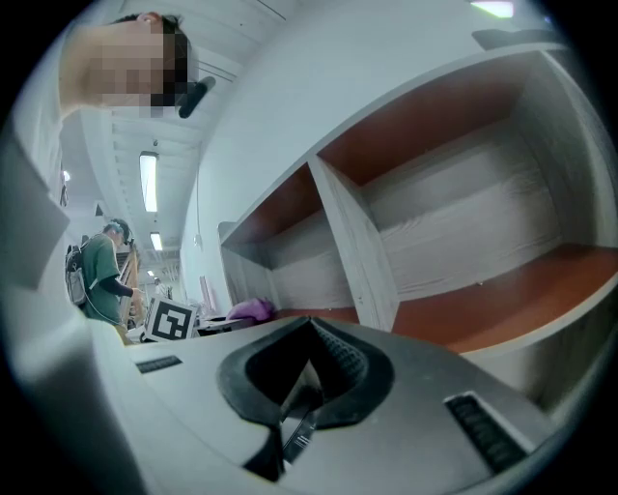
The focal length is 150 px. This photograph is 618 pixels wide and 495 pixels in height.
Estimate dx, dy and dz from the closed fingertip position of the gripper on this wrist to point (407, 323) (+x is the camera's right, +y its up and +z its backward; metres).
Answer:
(0.122, -0.039, -0.033)

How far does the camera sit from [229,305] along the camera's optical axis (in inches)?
28.32

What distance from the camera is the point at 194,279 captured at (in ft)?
5.03

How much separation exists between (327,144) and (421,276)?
219 millimetres

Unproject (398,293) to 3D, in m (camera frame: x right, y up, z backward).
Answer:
(0.143, -0.080, -0.209)

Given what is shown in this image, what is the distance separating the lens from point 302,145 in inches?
12.78

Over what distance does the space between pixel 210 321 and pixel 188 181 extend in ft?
7.96

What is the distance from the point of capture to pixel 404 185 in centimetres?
19.7

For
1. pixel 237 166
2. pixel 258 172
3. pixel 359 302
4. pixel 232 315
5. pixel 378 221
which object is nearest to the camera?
pixel 359 302

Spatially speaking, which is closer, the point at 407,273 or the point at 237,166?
the point at 407,273

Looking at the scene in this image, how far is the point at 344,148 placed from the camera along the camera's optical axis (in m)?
0.14

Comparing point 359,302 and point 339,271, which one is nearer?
point 359,302

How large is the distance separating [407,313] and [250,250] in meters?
0.38

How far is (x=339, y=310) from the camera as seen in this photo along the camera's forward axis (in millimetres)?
264

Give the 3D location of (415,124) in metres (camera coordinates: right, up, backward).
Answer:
(0.115, 0.131, -0.110)

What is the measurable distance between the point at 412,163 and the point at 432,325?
0.736 feet

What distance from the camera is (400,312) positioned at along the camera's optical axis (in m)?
0.17

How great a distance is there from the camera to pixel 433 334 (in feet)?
0.33

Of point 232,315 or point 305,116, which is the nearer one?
point 232,315

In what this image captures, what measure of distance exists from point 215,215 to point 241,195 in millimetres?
371

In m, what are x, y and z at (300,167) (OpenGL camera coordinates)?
(-0.010, 0.086, -0.153)

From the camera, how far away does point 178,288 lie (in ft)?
10.65

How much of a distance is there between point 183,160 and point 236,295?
217.8cm

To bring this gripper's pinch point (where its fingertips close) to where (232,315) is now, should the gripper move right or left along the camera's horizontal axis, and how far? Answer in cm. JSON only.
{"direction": "left", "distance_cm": 15.2}

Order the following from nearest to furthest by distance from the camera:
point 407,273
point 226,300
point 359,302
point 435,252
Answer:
point 359,302, point 435,252, point 407,273, point 226,300

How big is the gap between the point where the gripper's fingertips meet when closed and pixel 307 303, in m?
0.24

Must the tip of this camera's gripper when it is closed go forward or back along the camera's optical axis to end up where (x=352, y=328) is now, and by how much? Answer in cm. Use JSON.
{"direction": "back", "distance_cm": 2.2}
